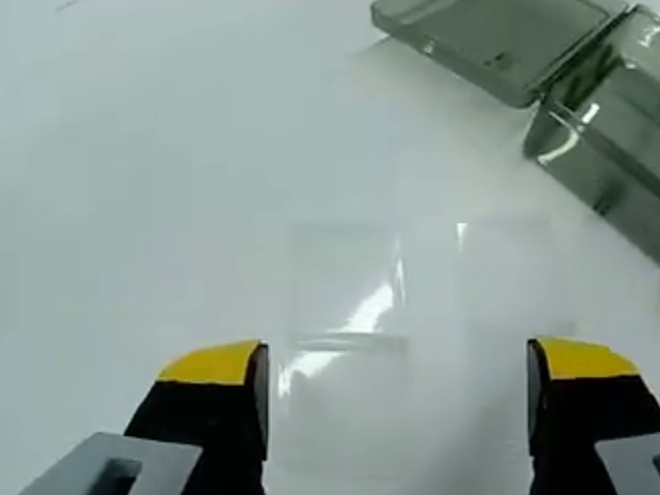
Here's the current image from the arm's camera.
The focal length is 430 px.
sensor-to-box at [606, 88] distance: 23.3 cm.
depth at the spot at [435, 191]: 20.7 cm.
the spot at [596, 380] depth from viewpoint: 7.9 cm.
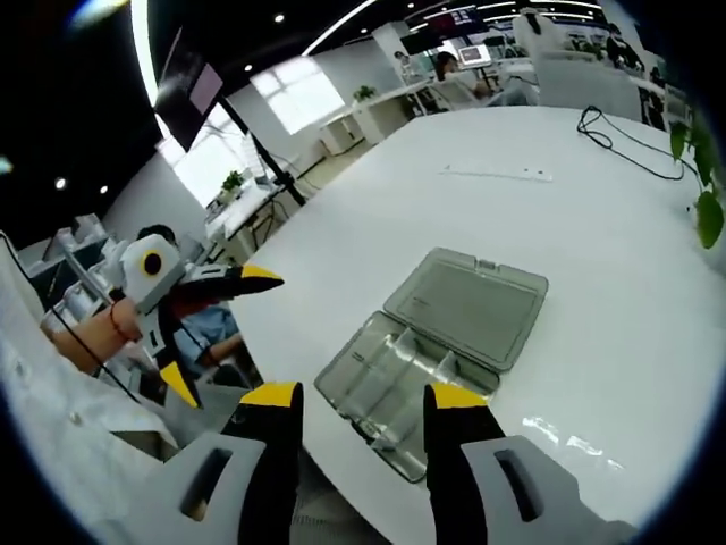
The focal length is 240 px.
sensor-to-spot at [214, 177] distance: 377.1 cm.
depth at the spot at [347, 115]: 360.5 cm.
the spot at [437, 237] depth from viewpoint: 37.8 cm.
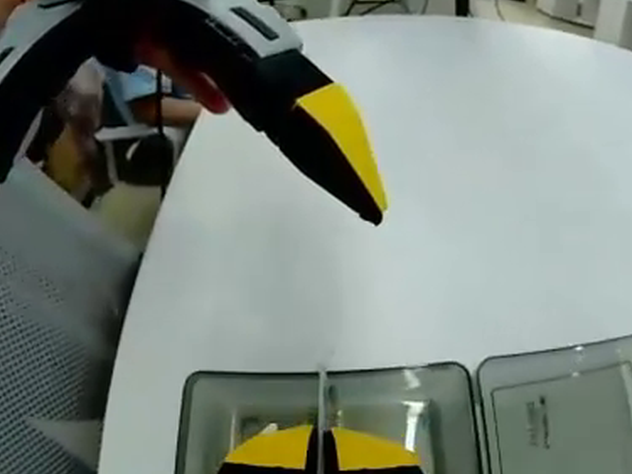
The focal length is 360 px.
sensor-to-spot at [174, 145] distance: 74.9 cm.
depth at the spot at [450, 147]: 28.3 cm.
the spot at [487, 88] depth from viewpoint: 35.1 cm.
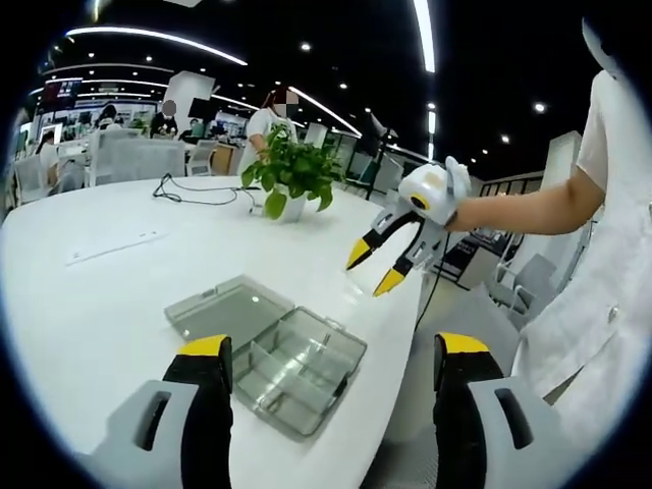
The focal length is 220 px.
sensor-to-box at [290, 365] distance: 25.3 cm.
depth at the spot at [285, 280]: 43.3 cm.
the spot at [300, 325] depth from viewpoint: 30.8 cm.
